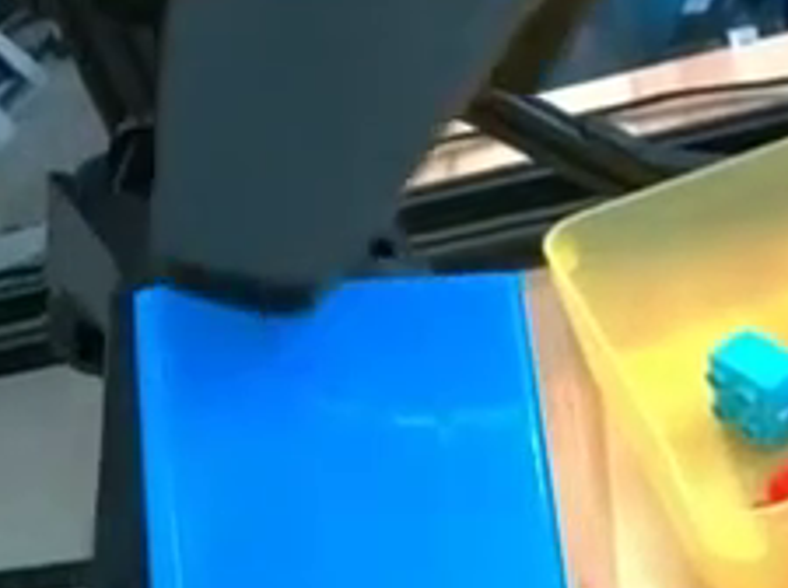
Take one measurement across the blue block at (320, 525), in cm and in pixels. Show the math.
Actual size ≈ 3.1 cm
Edges: (149, 536), (555, 510)
Size in pixels = √((555 − 149)² + (536 − 510)²) = 407 px
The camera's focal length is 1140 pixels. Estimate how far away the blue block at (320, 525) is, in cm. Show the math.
Distance = focal length × actual size / size in pixels = 1140 × 3.1 / 407 = 8.7 cm
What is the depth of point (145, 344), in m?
0.088
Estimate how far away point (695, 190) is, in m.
0.469
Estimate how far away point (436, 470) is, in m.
0.087
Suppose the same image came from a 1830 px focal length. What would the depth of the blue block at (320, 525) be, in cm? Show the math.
Distance = focal length × actual size / size in pixels = 1830 × 3.1 / 407 = 13.9 cm
